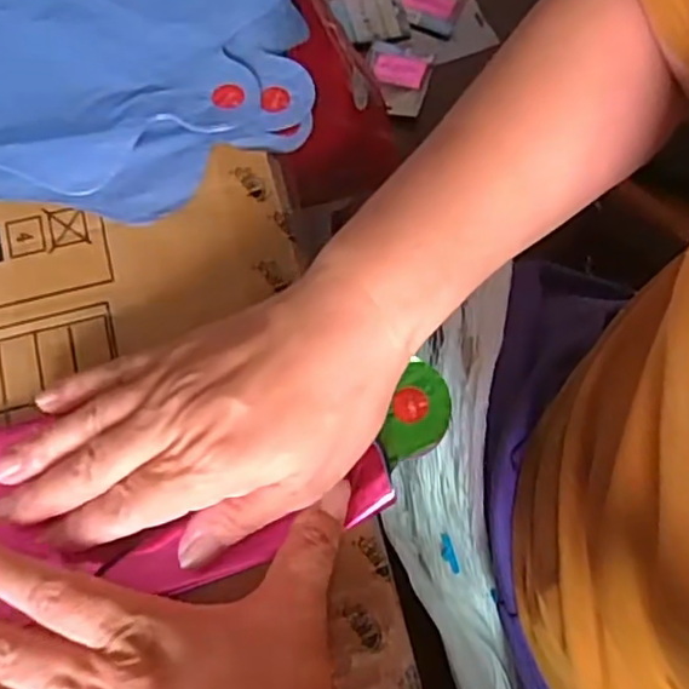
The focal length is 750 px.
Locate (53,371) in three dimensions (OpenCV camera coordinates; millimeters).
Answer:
(-122, 12, 335)

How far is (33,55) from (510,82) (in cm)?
24.4

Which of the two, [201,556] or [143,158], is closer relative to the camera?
[201,556]

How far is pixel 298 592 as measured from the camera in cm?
27.2

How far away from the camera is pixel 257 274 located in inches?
13.72

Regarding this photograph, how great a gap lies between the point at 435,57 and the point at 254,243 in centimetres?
113.2

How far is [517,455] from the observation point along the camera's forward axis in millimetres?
461

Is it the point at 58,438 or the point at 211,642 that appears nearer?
the point at 211,642

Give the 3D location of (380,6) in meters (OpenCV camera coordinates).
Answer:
(0.076, -0.629, 1.412)

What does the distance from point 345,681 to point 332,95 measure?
1.694 ft

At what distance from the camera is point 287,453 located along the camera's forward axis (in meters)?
0.27

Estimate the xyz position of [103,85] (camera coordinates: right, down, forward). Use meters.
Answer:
(-0.115, -0.126, 0.384)

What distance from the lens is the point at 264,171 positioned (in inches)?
14.43

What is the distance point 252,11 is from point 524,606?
355mm

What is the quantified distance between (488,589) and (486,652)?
1.58 inches

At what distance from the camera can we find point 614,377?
13.77 inches

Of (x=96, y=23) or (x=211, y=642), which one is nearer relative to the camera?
(x=211, y=642)

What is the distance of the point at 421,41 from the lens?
1387 mm

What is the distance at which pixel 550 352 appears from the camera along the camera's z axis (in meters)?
0.49

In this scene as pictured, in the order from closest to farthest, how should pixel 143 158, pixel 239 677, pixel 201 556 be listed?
pixel 239 677 → pixel 201 556 → pixel 143 158

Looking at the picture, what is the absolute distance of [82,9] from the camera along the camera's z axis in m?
0.40

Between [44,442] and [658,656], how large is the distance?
10.77 inches

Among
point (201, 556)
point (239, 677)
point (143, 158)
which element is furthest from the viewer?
point (143, 158)
